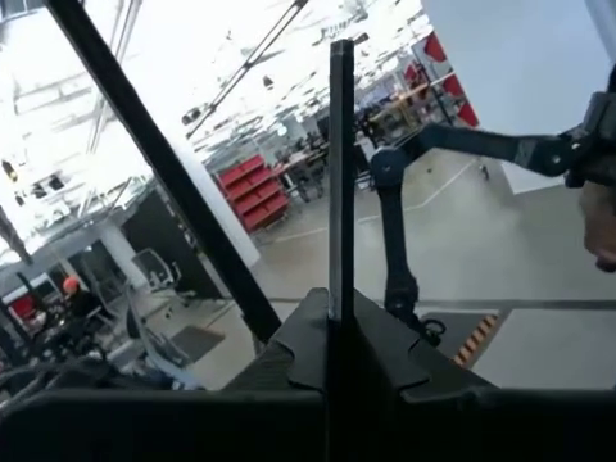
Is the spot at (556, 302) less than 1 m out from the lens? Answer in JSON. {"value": false}
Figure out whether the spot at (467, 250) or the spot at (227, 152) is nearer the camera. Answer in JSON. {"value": "spot at (467, 250)"}
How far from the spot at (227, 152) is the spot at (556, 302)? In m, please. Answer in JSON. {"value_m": 3.95}
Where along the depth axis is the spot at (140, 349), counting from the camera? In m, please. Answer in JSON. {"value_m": 2.37}
